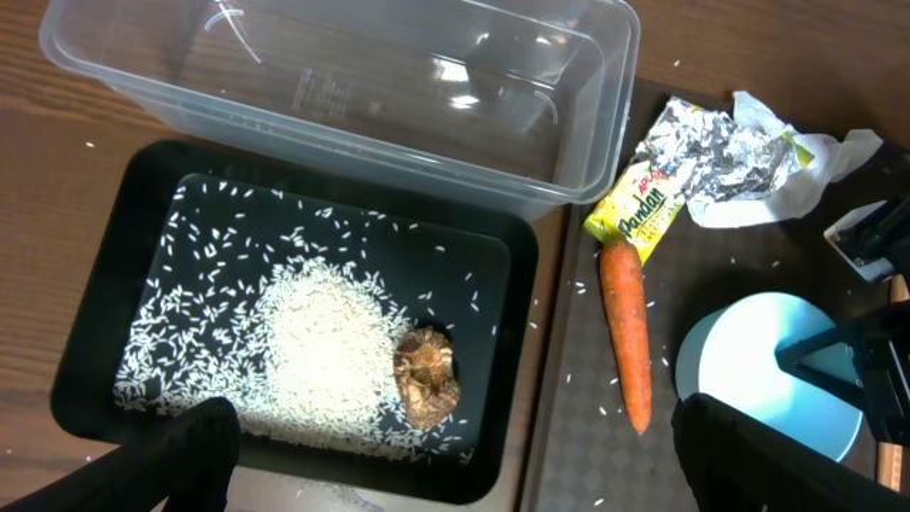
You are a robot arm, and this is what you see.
(1) Suppose you stand behind the camera facing the same way. Which shoulder, right or left, is the carrot farther from?
Solution: Left.
(2) Which image half, right or left, should the arm drop a lid in so it shares a side with the carrot?
Solution: Right.
